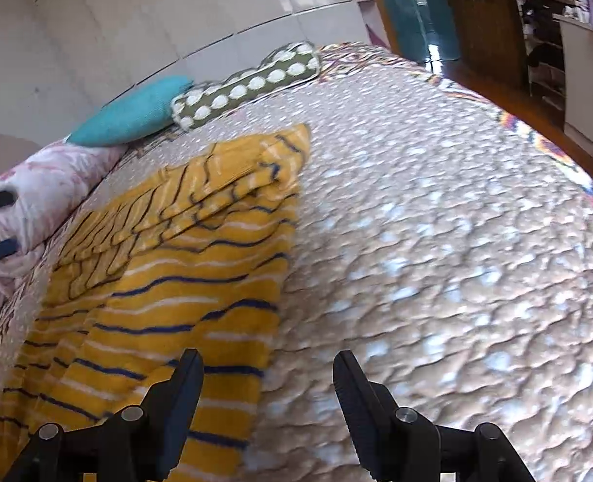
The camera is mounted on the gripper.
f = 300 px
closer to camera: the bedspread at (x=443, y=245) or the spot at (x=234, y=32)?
the bedspread at (x=443, y=245)
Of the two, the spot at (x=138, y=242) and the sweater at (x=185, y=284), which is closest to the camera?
the sweater at (x=185, y=284)
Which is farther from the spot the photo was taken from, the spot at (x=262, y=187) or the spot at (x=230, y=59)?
the spot at (x=230, y=59)
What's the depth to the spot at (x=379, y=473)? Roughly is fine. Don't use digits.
six centimetres
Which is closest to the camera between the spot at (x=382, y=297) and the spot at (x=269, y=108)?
the spot at (x=382, y=297)
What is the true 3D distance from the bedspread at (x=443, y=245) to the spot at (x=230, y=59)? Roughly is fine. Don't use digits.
two hundred fifteen centimetres
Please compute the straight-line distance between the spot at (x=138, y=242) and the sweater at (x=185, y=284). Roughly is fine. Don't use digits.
twelve centimetres
